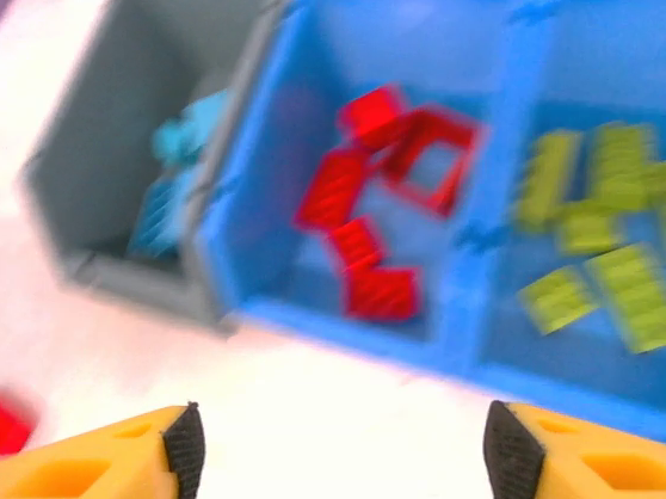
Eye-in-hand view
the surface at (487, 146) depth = 9 in
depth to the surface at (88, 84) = 14 in
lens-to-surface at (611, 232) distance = 12 in
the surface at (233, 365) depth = 14 in
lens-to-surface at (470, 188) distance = 9 in
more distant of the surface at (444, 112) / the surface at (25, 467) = The surface at (444, 112)
